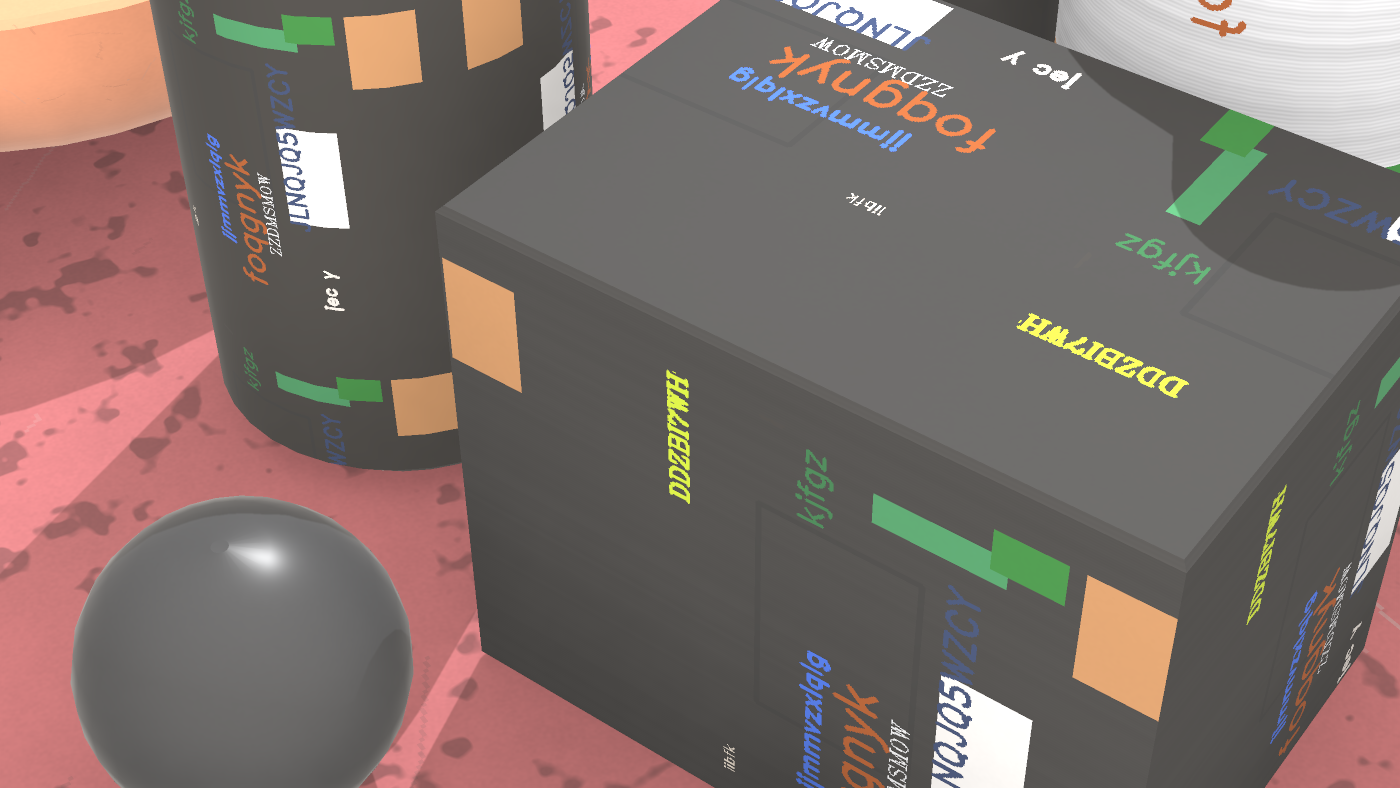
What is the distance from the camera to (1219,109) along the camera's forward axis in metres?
0.287

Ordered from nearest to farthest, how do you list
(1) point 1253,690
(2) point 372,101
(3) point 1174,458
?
(3) point 1174,458
(1) point 1253,690
(2) point 372,101

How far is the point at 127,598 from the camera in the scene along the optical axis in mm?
282

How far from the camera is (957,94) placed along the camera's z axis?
290mm

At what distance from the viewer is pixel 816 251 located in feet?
0.876

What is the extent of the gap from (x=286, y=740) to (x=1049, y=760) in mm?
91

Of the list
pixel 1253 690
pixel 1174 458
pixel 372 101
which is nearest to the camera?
pixel 1174 458

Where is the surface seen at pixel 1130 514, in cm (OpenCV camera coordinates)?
(4.3, 1.2, 23.5)

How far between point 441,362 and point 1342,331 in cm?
13.3

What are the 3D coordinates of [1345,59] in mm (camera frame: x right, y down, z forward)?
(81, -42, 294)

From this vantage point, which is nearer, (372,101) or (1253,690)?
(1253,690)

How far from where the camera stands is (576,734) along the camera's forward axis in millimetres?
316

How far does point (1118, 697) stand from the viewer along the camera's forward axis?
24.7cm

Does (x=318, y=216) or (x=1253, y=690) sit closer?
(x=1253, y=690)

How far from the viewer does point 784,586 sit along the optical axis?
10.75 inches

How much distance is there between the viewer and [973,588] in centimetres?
25.2

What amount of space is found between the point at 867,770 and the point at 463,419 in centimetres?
6.7

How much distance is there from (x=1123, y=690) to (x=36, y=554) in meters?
0.172

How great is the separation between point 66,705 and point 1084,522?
0.155 metres

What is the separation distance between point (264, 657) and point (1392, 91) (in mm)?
159

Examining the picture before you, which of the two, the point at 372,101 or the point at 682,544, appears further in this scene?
the point at 372,101

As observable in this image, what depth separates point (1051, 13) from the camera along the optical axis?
346 millimetres

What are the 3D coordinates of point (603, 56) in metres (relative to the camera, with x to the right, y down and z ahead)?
(-0.018, -0.063, 0.438)
